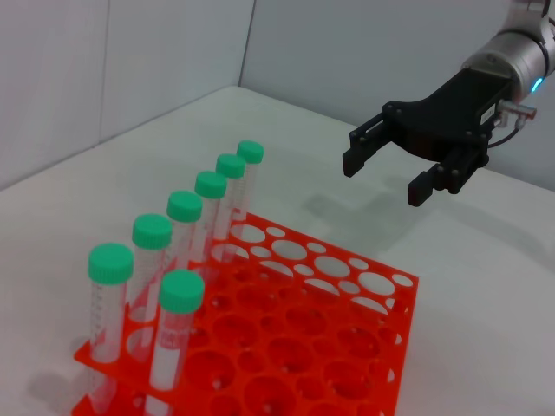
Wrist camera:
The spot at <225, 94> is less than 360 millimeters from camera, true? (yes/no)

No

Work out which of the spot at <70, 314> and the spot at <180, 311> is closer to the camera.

It looks like the spot at <180, 311> is nearer.

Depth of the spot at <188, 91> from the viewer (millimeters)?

Estimated at 754 millimeters.

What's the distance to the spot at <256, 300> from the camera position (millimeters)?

About 348 millimeters from the camera.

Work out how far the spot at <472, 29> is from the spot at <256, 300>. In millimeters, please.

Looks like 621 millimeters.

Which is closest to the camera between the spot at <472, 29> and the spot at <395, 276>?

The nearer one is the spot at <395, 276>.

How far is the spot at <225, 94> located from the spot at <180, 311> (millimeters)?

roughly 662 millimeters

